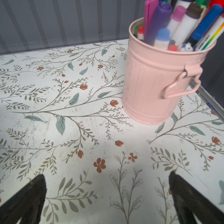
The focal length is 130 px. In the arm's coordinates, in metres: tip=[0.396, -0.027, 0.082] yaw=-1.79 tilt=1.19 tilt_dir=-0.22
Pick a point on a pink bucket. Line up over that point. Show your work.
Pink bucket: at (155, 81)
Going straight down, the gripper lands at: (110, 199)
Offset right in the image ~ 0.053 m
Offset up in the image ~ 0.099 m
Image right, in the arm's axes = (cos(yaw), sin(yaw)) = (cos(-1.79), sin(-1.79)) = (-0.217, -0.976)
Image up, in the arm's axes = (-sin(yaw), cos(yaw)) = (0.976, -0.217)
Move = offset right * image right + offset up * image up = 0.053 * (-0.217, -0.976) + 0.099 * (0.976, -0.217) = (0.085, -0.073) m
Goal = tip + move = (0.396, -0.027) + (0.085, -0.073) = (0.481, -0.100) m
Length of the move = sqrt(0.085**2 + (-0.073)**2) = 0.112 m
Lined up before moving (within 0.02 m)? 0.112 >= 0.02, so no
